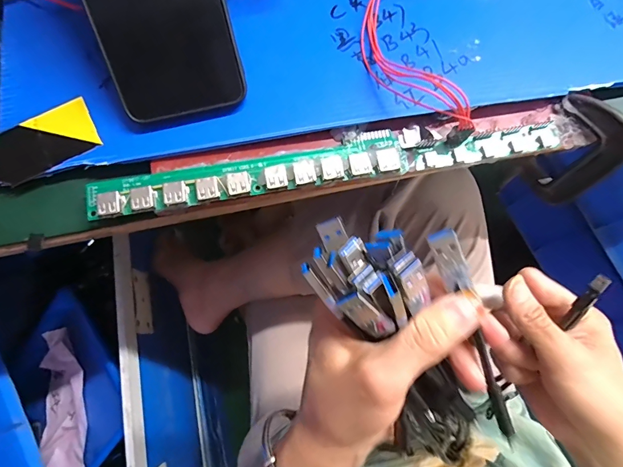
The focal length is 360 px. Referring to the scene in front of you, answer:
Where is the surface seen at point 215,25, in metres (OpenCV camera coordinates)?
(-0.056, -0.122, 0.211)

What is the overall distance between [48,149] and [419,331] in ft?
0.823

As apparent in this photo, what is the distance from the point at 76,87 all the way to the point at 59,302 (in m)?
0.448

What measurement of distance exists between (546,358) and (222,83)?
0.850 ft

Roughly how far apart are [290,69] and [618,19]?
0.246 meters

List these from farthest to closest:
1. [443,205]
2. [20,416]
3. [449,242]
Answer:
[20,416]
[443,205]
[449,242]

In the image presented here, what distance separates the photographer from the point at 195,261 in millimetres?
518

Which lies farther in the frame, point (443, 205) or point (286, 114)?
point (443, 205)

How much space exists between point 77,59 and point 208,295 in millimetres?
332

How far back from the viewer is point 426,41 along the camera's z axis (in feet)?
0.823

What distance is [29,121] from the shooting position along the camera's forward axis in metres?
0.238

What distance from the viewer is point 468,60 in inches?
9.76

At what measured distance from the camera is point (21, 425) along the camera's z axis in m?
0.417

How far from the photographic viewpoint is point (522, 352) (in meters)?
0.232

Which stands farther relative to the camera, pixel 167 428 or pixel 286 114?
pixel 167 428

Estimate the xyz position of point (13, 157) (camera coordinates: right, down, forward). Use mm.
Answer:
(-194, -50, 235)

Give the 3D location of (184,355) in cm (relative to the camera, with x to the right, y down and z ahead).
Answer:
(-22.6, 21.7, 64.2)

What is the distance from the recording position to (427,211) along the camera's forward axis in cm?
37.2

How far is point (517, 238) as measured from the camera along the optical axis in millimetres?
700

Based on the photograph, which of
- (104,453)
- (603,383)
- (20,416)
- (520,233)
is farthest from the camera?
(520,233)

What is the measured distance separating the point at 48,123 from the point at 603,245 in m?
0.679

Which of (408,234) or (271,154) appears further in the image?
(408,234)

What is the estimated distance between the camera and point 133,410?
0.429 metres
